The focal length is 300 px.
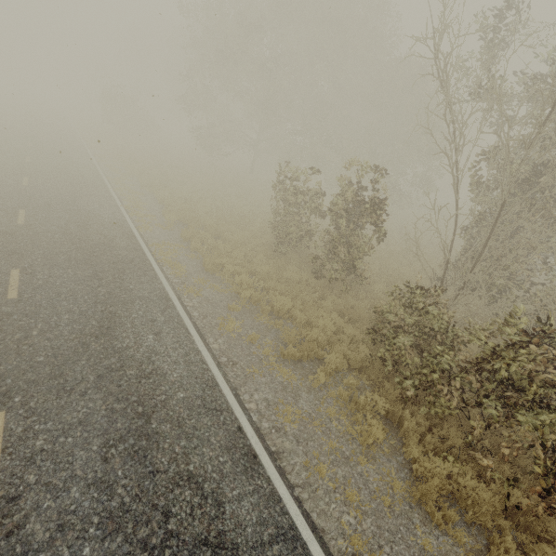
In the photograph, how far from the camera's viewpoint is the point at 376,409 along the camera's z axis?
260 inches

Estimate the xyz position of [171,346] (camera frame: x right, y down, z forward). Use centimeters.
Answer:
(-253, 164, 713)

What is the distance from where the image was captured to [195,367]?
672cm

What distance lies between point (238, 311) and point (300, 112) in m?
26.1

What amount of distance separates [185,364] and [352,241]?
682 centimetres

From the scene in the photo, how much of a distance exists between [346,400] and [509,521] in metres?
3.58

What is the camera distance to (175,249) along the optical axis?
12.1 metres

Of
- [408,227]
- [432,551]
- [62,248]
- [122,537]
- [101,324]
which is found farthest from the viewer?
[408,227]

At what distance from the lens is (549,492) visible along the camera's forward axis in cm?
504

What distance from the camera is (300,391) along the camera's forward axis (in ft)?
23.0

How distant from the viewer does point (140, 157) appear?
26.2 m

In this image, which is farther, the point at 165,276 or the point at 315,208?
the point at 315,208

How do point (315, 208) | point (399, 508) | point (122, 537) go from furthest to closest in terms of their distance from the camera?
point (315, 208) > point (399, 508) > point (122, 537)

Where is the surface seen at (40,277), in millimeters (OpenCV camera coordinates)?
(-6451, 2, 8246)

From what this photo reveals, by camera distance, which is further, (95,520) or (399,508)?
(399,508)

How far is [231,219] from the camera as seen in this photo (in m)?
16.7

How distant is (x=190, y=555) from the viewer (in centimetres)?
380

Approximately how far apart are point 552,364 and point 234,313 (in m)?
7.77

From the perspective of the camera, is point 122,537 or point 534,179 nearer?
point 122,537

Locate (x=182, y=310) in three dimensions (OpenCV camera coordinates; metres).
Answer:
(-2.72, 0.93, 8.58)

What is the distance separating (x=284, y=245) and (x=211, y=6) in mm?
20376

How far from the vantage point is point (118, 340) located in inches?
270
